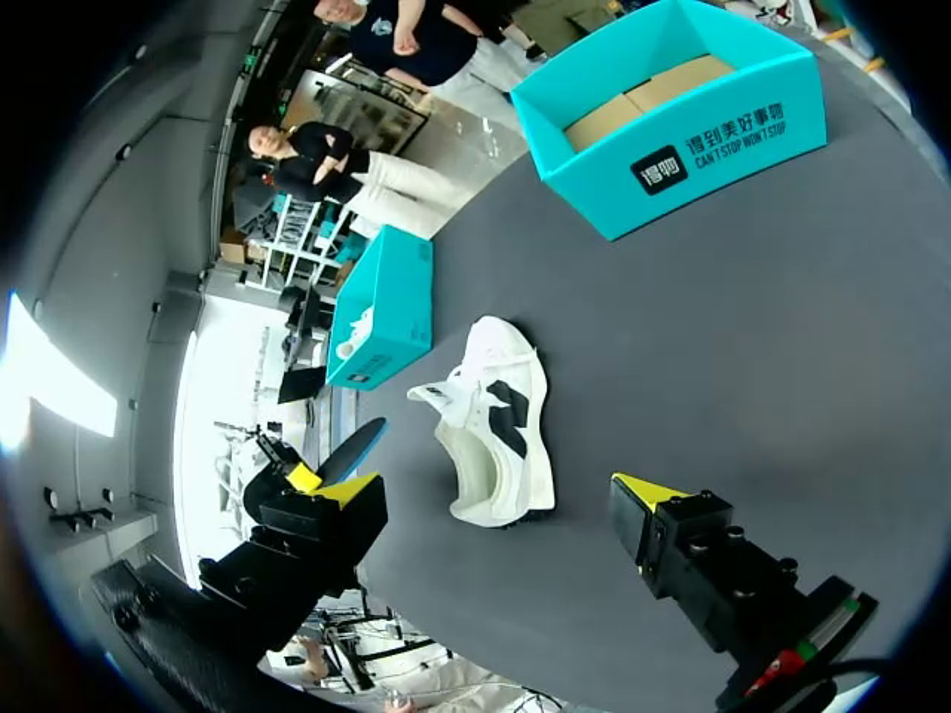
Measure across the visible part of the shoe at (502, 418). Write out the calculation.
Real span ≈ 13.5 cm
Opposite edges: (440, 441), (541, 404)
Span in pixels = √((541 - 440)² + (441 - 404)²) = 108 px
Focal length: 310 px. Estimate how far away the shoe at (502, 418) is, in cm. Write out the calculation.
Distance from the camera = focal length · real span / span in pixels = 310 · 13.5 / 108 = 38.8 cm
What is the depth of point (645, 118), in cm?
19.2
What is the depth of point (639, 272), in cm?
33.4
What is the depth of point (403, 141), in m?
4.134
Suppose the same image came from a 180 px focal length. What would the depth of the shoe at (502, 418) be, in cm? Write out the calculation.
Distance from the camera = focal length · real span / span in pixels = 180 · 13.5 / 108 = 22.5 cm
